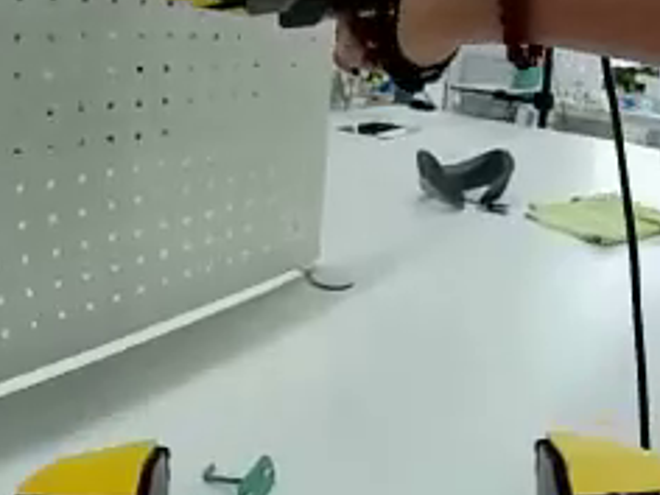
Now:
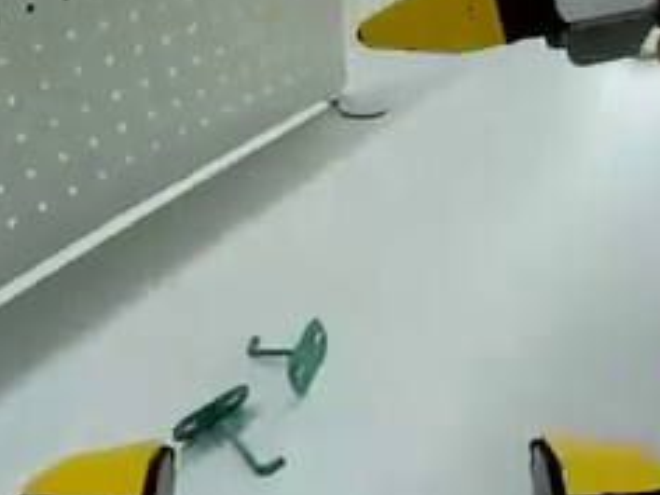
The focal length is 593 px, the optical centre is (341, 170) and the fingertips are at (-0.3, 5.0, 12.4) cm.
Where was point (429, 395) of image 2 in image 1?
out of view
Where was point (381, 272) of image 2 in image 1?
[333, 424]
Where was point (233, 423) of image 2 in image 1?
out of view
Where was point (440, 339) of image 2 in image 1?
[382, 484]
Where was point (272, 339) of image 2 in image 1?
[226, 468]
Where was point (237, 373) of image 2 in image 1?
[191, 492]
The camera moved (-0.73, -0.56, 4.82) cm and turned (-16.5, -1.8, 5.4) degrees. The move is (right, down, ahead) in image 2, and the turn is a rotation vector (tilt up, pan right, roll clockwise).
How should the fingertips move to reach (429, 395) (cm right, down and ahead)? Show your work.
In image 1: out of view, so can't triangulate
Estimated depth ≈ 28.5 cm
Right of the camera ≈ 4.5 cm
Down from the camera ≈ 11.5 cm
Offset = (right, down, depth) − fingertips = (4.5, 11.5, 28.5) − (-0.3, 5.0, 12.4) = (4.8, 6.5, 16.1) cm
Between the fingers? no
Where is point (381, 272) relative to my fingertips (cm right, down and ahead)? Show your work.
In image 1: (333, 424)
Lens distortion: too large to triangulate
Estimated depth ≈ 37.2 cm
Right of the camera = (x − centre x) × depth / focal length = (381 − 341) × 37.2 / 593 = 2.5 cm
Down from the camera = (y − centre y) × depth / focal length = (272 − 170) × 37.2 / 593 = 6.4 cm
Offset = (right, down, depth) − fingertips = (2.5, 6.4, 37.2) − (-0.3, 5.0, 12.4) = (2.8, 1.4, 24.8) cm
Between the fingers? no
